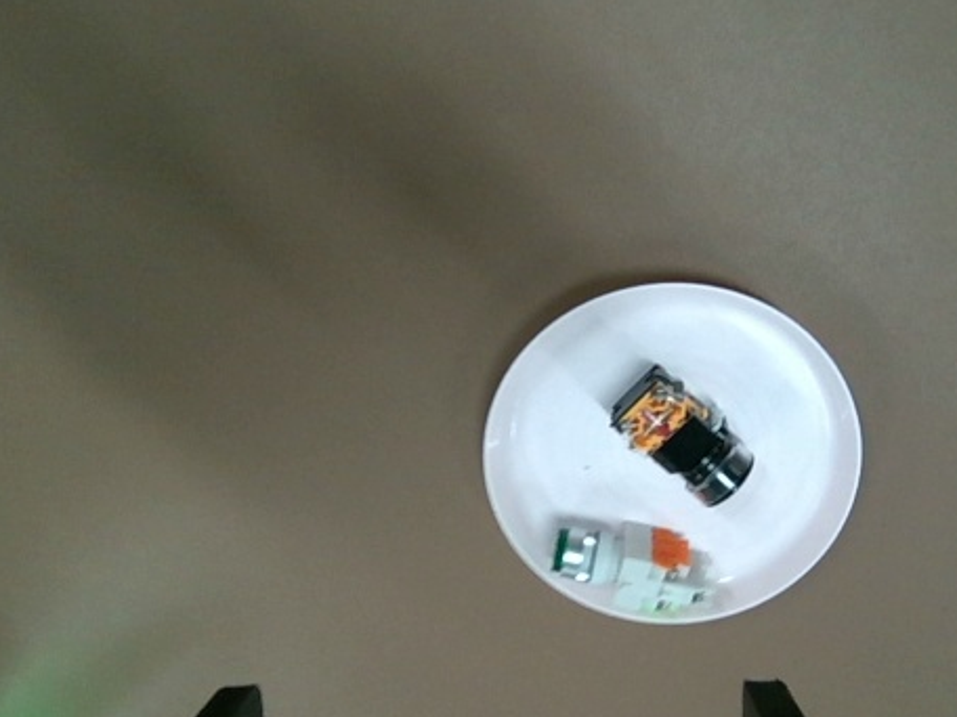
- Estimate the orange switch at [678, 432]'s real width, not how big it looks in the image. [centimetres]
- ~3.6 centimeters.
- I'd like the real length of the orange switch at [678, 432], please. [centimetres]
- ~7.0 centimeters.
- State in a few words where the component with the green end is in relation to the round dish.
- On the round dish
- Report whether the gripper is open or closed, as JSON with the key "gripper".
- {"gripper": "open"}
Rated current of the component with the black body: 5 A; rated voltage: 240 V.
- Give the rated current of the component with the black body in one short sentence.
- Its rated current is 5 A.
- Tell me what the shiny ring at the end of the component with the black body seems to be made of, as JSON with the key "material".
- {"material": "metal"}
